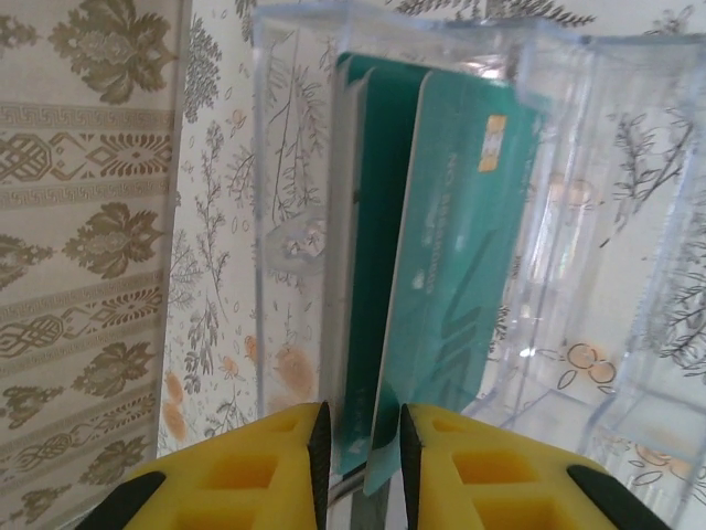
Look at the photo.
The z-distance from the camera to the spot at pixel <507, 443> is 0.07 m.
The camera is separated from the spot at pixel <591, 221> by 0.14 m.
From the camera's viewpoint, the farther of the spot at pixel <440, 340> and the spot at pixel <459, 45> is the spot at pixel <459, 45>.
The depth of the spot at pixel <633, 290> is 0.14 m.
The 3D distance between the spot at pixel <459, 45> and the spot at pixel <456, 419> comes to 0.14 m.
